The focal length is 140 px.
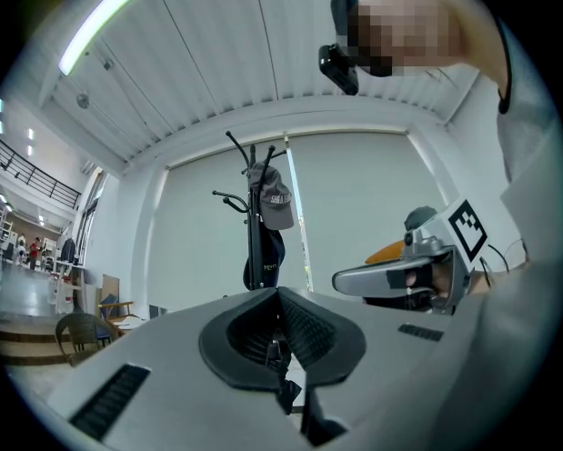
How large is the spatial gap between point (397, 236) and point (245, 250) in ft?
4.27

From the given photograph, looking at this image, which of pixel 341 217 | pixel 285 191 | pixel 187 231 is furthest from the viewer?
pixel 187 231

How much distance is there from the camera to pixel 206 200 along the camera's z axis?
1.29m

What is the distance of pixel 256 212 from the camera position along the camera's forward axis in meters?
0.49

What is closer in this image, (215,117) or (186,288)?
(186,288)

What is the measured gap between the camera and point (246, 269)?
46.8 cm

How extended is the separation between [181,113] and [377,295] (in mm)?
2197

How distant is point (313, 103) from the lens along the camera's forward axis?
1241 millimetres

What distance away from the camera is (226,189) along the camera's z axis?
4.279 feet

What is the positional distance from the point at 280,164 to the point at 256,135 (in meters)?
0.50

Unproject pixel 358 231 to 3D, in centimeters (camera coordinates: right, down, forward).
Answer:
(63.1, 4.9, 104.0)

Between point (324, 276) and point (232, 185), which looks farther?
point (232, 185)

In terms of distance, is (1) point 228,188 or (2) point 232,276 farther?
(1) point 228,188

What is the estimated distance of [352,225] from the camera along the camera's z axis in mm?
1059

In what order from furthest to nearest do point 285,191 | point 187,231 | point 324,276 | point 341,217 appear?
1. point 187,231
2. point 341,217
3. point 324,276
4. point 285,191

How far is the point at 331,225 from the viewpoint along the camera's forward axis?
3.547ft

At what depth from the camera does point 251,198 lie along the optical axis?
1.691 feet

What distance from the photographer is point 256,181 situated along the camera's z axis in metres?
0.49

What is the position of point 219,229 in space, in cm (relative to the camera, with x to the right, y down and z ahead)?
(-56.1, 3.8, 117.8)

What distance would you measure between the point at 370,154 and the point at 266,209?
4.888 feet

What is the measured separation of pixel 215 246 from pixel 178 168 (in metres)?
1.33

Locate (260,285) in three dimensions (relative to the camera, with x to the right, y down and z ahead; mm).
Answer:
(-66, 194, 414)

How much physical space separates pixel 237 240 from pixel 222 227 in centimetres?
20.3
